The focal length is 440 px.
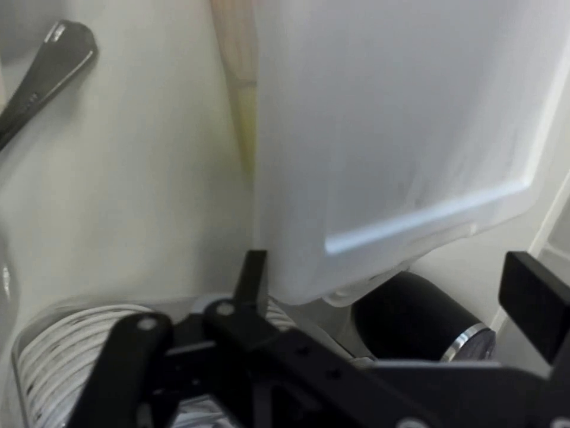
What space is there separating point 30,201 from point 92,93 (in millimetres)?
63

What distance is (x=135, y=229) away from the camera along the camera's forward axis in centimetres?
26.3

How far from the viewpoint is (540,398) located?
0.074m

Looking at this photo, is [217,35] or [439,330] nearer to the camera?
[217,35]

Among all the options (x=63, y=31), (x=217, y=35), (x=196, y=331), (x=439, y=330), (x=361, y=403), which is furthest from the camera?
(x=439, y=330)

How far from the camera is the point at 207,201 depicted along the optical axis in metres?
0.284

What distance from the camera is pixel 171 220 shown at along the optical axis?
10.82 inches

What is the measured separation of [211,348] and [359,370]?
0.043 metres

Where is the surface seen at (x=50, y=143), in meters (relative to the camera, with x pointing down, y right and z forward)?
(-0.035, -0.115, 0.218)

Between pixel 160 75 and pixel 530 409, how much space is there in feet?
0.722

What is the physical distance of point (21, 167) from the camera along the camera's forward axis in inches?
8.48

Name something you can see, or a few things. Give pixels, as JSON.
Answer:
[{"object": "lid", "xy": [423, 119]}]

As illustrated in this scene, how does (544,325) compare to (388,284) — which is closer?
(544,325)

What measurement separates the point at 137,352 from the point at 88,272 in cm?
18.0

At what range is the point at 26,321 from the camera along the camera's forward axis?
249 millimetres

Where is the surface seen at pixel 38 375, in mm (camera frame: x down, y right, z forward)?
(85, -128, 232)

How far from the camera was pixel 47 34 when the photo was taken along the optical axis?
0.650 feet

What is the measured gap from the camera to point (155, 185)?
0.851 feet
